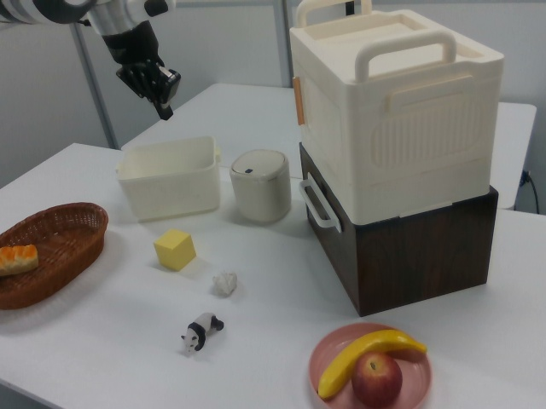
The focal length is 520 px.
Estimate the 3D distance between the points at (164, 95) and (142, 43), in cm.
9.4
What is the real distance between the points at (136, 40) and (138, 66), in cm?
5.9
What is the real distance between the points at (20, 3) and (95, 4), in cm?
10.9
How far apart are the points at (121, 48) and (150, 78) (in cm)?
7.3
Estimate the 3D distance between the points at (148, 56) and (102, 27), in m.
0.078
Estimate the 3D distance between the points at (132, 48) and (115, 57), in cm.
3.8
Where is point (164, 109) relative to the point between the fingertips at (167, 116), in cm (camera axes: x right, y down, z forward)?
-0.1, -0.8, -2.4
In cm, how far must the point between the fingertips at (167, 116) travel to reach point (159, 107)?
3.0
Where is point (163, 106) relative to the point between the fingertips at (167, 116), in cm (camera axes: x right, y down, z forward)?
-0.1, -1.1, -2.8
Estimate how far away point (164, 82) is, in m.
0.819
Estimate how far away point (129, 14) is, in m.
0.735
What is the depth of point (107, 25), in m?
0.736
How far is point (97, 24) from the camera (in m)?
0.740
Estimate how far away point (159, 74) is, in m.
0.814
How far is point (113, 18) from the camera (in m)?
0.729
